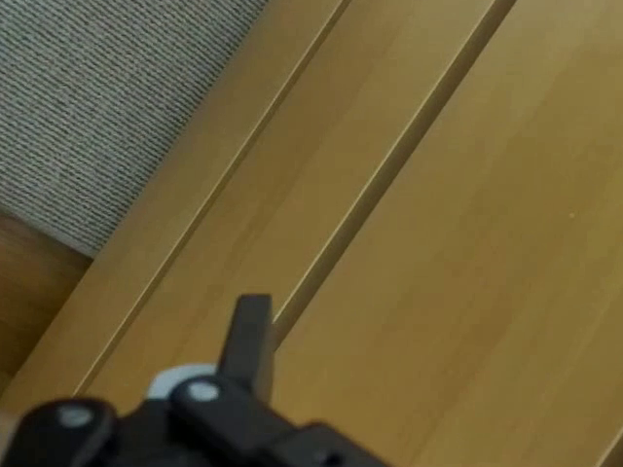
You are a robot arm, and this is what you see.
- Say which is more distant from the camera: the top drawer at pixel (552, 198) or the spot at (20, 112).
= spot at (20, 112)
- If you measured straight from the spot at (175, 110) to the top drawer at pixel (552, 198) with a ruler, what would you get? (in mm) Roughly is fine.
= 619
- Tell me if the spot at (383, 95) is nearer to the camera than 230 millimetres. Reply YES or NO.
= NO.
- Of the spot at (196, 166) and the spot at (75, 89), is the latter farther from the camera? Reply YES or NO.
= YES.
